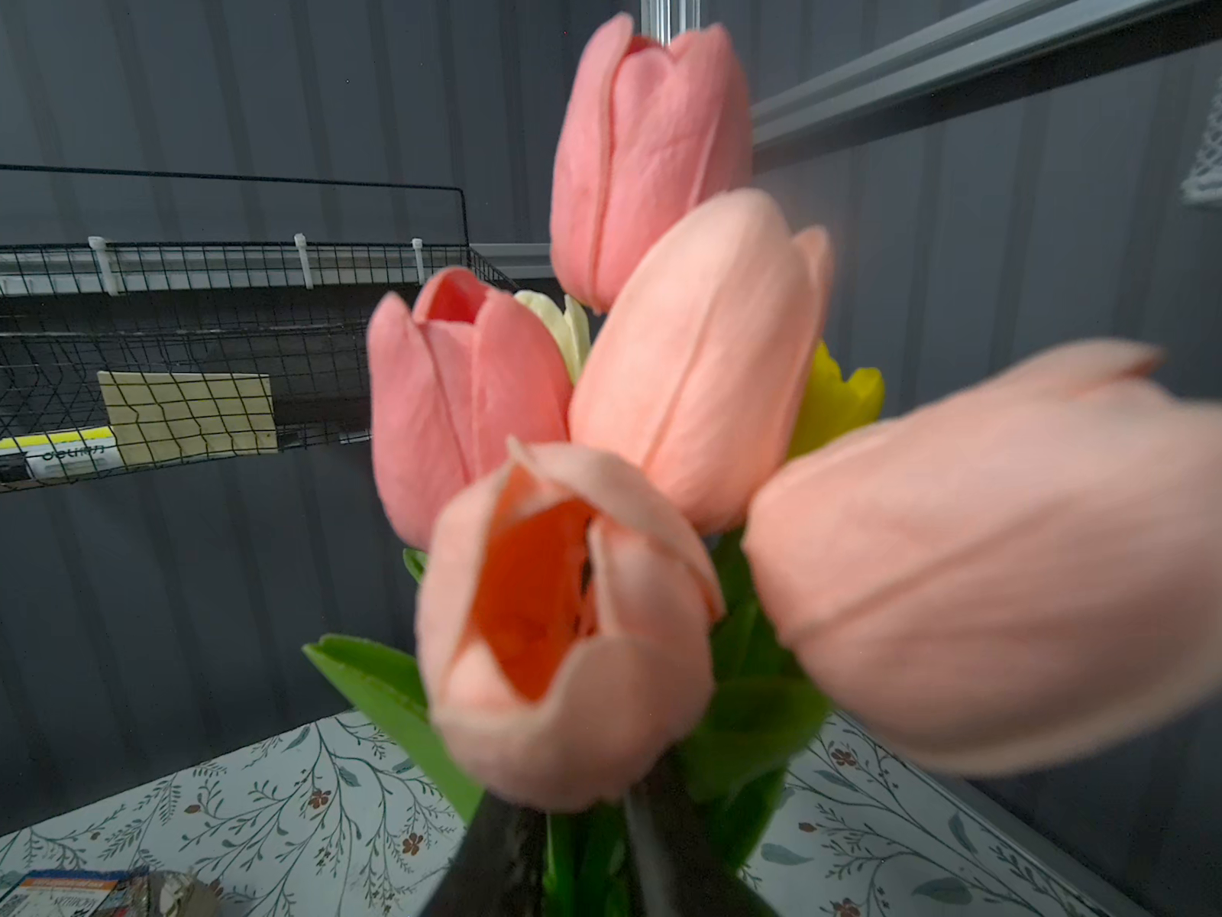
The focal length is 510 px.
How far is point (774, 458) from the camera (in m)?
0.07
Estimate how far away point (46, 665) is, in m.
0.41
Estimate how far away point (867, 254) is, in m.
0.39
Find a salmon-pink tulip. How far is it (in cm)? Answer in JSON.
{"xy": [656, 128], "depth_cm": 7.7}
